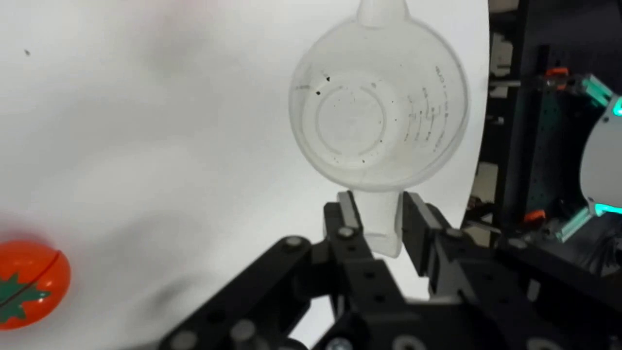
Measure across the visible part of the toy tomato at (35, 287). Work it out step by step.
Physical size ~ 5.5 cm
Opposite edges: (35, 242), (35, 322)
Apparent size = 322 - 242 = 80 px
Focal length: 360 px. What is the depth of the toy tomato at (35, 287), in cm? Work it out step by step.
Distance from the camera = focal length * physical size / apparent size = 360 * 5.5 / 80 = 24.8 cm
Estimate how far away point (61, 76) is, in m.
0.258
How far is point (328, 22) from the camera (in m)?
0.353
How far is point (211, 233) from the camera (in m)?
0.338
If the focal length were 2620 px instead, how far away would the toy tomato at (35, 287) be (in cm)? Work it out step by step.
Distance from the camera = focal length * physical size / apparent size = 2620 * 5.5 / 80 = 180.1 cm
